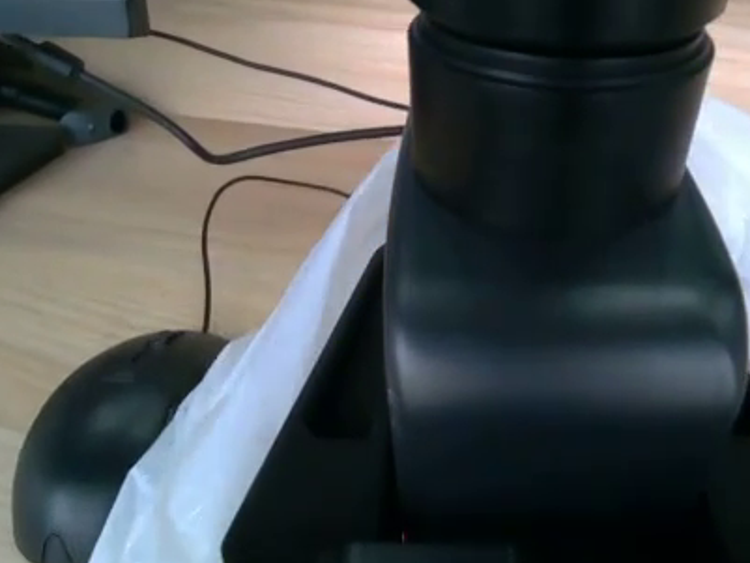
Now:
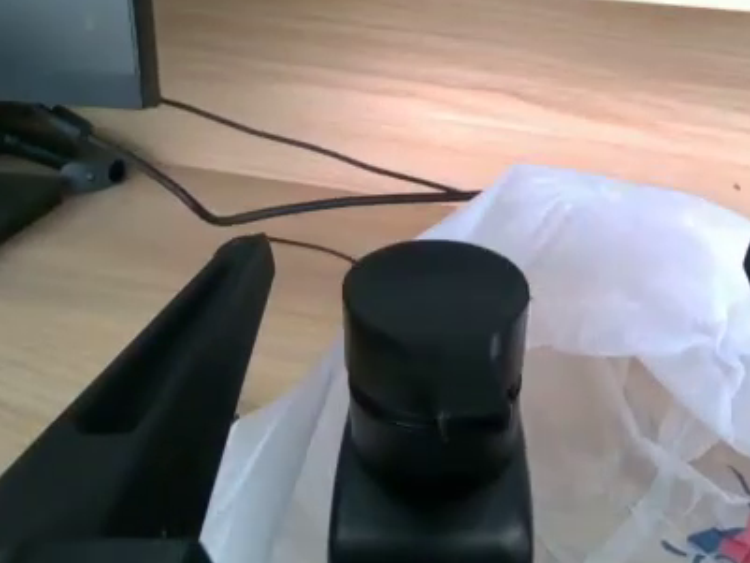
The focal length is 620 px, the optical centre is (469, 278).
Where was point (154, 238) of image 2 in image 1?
[156, 184]
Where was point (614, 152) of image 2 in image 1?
hidden
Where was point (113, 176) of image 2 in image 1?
[114, 126]
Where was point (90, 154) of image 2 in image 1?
[88, 101]
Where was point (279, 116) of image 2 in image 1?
[280, 58]
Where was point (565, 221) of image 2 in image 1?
hidden
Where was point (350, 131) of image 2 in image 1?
[354, 71]
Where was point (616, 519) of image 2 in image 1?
hidden
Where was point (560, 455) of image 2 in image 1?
hidden
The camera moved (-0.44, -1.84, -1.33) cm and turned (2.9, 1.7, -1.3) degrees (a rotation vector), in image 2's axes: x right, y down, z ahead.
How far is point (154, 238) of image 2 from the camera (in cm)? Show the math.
Same point in image 1: (156, 184)
Lens distortion: small
Without the rotation = (156, 184) rotated by (-2.9, -1.7, 1.3) degrees = (137, 207)
Disparity in y = 207 − 238 = -31 px
Pixels from centre = 207 − 278 = -71 px
Depth = (focal length × move down − pixels from centre × move ahead) / disparity = (620 × (-1.84) − (-71) × (-1.33)) / (-31) = (-1140.8 − 94.43) / (-31) = -1235.23 / (-31) = 39.8 cm
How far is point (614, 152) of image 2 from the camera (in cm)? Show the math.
Same point in image 1: hidden, so can't triangulate
Estimated depth ≈ 40.8 cm
